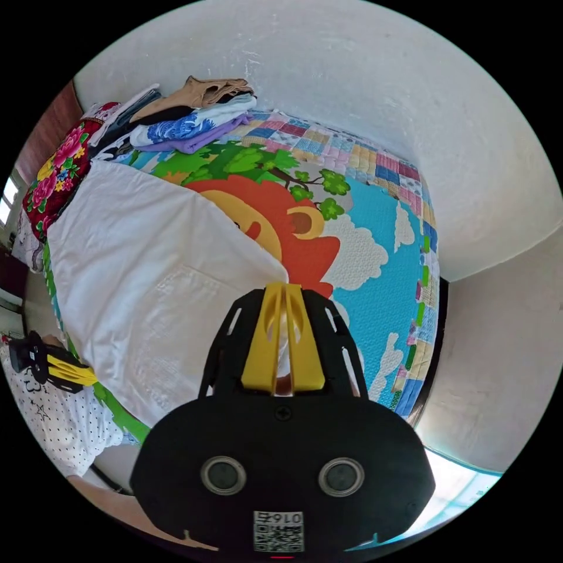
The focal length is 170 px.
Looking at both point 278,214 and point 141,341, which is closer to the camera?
point 141,341

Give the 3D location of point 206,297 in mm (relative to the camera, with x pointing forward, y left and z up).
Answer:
(261, 132, -15)

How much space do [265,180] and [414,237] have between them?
1.461 feet

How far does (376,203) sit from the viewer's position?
0.392 meters

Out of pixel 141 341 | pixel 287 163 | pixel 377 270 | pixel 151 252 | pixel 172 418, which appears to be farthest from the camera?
pixel 287 163

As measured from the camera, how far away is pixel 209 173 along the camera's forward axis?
15.31 inches

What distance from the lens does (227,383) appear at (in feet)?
0.191

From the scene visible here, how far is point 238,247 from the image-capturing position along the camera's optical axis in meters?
0.276

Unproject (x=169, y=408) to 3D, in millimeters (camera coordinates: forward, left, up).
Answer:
(204, 202, -210)

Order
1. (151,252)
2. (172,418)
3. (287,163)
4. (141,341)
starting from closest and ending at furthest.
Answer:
(172,418) → (141,341) → (151,252) → (287,163)

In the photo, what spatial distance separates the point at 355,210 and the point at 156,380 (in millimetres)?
572

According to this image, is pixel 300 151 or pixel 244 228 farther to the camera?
pixel 300 151

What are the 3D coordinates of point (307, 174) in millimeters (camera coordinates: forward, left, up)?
(406, -66, 325)

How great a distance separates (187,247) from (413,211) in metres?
0.642

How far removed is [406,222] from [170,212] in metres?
0.614

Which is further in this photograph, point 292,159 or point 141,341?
point 292,159

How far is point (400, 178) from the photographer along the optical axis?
1.508 feet

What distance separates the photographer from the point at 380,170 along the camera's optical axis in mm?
465

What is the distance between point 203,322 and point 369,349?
1.006ft

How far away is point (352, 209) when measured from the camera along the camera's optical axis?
1.240 ft

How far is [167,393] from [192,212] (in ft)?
1.162

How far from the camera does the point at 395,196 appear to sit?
416 mm

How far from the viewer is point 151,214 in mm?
295
